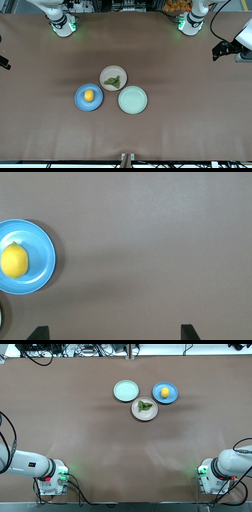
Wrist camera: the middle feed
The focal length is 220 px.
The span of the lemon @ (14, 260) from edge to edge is 0.07 metres.
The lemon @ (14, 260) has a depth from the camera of 0.54 metres.
